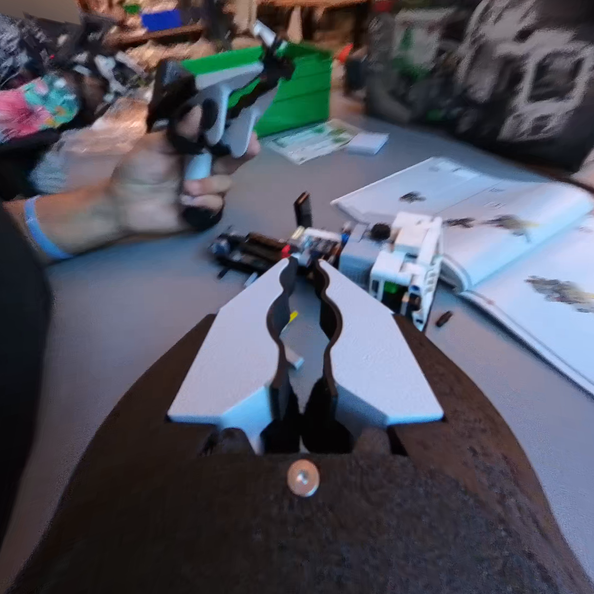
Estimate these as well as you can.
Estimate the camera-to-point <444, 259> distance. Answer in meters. ~0.220m
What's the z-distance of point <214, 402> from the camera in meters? ~0.068m
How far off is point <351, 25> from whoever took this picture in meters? ~4.525m
